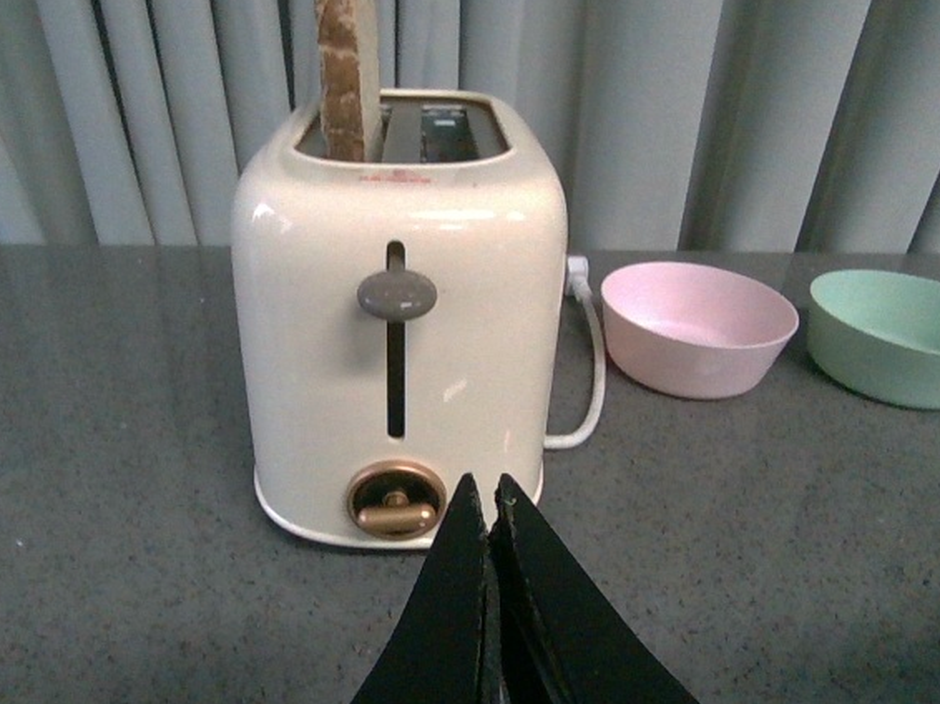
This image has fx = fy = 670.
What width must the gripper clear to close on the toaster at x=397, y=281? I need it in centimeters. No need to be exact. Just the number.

12

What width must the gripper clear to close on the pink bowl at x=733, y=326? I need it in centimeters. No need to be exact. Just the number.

11

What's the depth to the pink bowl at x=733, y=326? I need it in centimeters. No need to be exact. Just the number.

45

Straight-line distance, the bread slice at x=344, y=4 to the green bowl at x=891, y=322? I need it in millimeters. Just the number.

431

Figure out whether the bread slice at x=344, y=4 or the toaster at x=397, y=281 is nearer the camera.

toaster

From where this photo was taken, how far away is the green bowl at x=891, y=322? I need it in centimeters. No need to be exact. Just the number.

46

